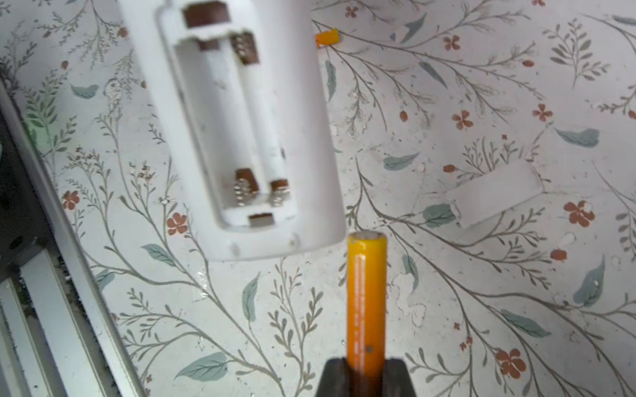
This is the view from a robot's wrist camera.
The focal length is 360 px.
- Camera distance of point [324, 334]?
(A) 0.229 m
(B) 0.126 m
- (A)
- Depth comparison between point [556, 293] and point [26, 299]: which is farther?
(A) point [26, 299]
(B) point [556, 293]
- (A)
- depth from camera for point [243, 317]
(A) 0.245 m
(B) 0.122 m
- (A)
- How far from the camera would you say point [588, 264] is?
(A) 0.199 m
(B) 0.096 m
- (A)
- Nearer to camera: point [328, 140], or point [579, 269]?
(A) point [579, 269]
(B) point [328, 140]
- (B)
